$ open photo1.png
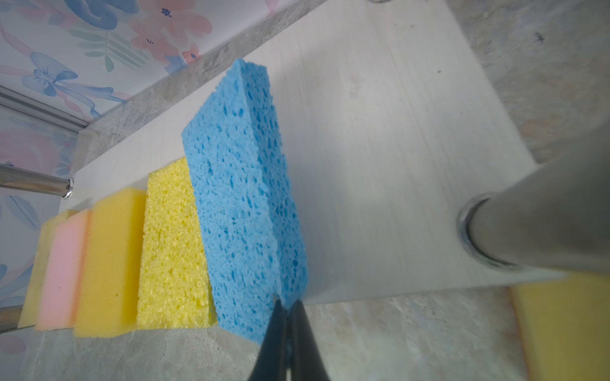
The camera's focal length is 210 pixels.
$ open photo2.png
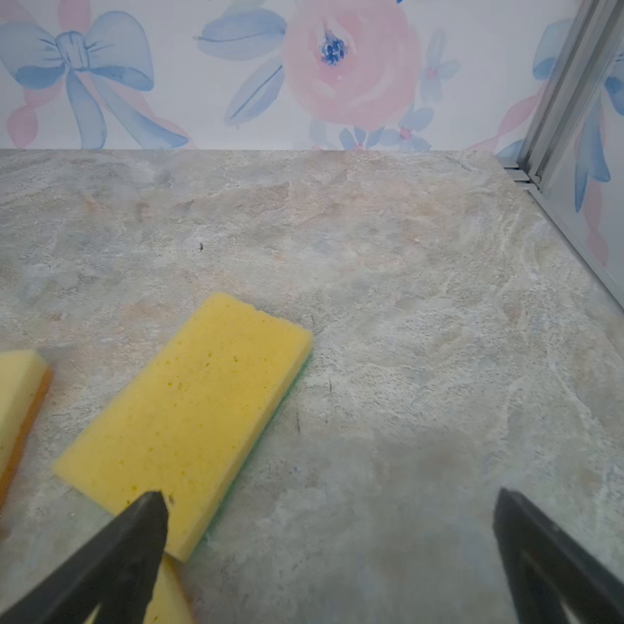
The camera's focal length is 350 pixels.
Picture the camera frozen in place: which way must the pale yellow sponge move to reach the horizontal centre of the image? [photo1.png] right
